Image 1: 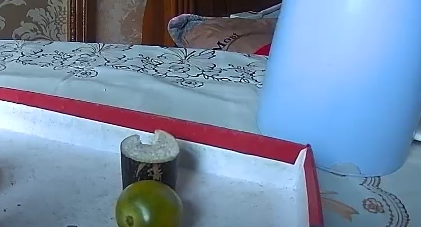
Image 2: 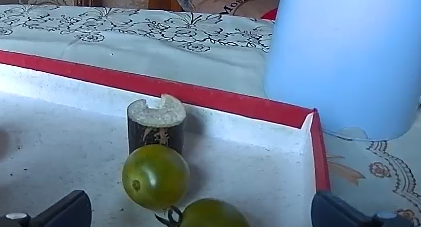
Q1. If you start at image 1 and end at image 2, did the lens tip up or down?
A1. down

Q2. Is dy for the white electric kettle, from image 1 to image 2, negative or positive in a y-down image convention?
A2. negative

